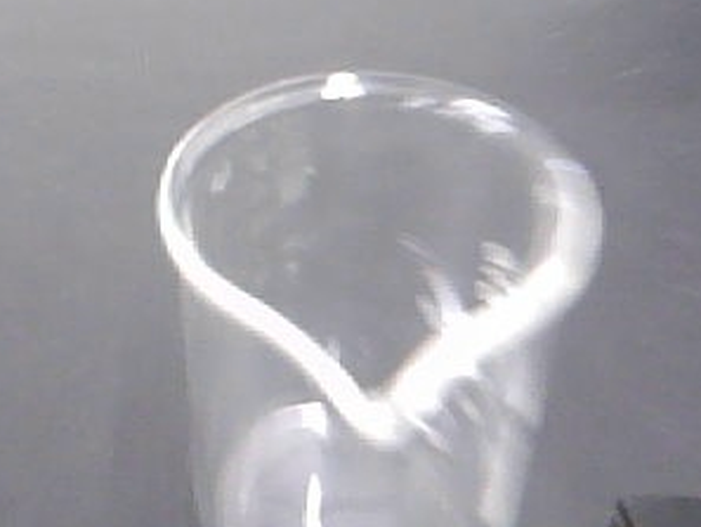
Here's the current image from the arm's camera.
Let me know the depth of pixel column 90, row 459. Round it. The range from the camera to pixel column 90, row 459 is 0.15 m.
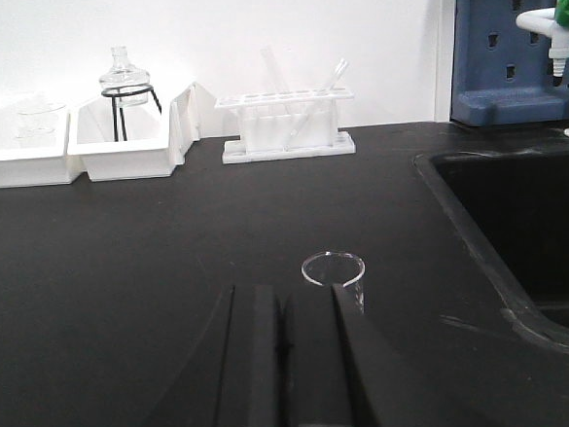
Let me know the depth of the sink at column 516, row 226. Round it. The range from the camera to the sink at column 516, row 226 is 0.75 m.
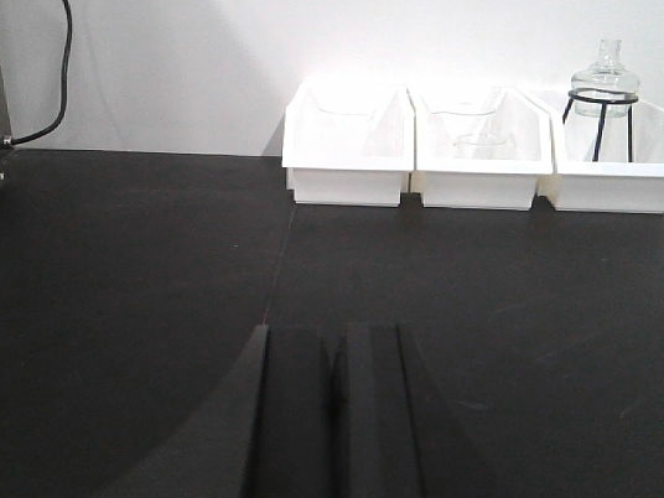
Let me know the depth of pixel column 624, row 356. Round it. The range from the camera to pixel column 624, row 356 is 0.46 m.
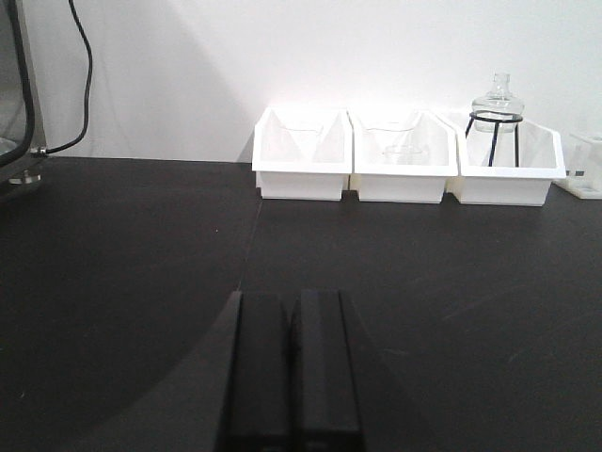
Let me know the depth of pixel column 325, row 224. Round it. The range from the camera to pixel column 325, row 224 is 0.65 m.
